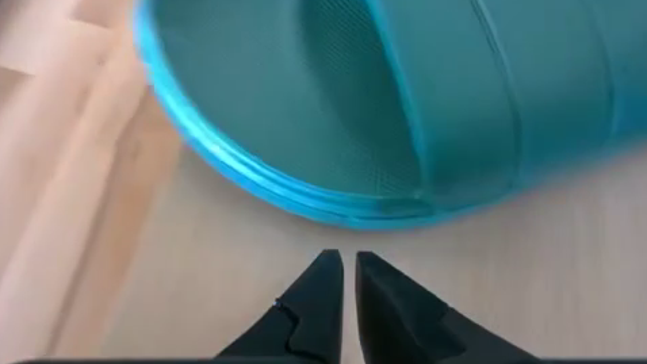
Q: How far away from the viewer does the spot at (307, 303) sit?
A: 2.9 inches.
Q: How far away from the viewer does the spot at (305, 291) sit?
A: 3.1 inches.
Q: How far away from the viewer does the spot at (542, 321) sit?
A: 11.1 inches.
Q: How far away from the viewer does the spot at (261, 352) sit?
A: 2.3 inches.
